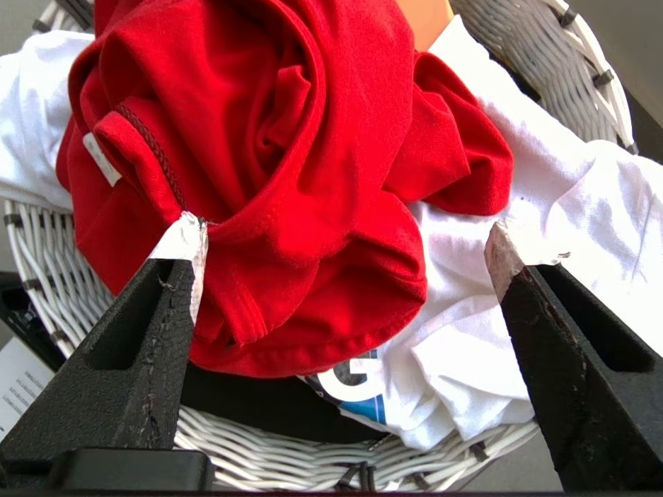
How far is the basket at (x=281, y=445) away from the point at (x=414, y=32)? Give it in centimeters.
26.4

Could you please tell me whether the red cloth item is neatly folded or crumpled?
The red cloth item is crumpled.

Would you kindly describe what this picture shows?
The picture looks down past two black gripper fingers with pale, worn tips at a white wicker basket holding a crumpled red cloth item, white fabric and some dark material.

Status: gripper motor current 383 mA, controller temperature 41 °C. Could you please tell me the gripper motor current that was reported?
The reported gripper motor current is 383 mA.

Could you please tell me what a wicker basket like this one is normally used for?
It is normally used for holding or carrying things such as laundry.

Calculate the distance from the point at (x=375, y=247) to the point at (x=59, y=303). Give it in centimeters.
21.0

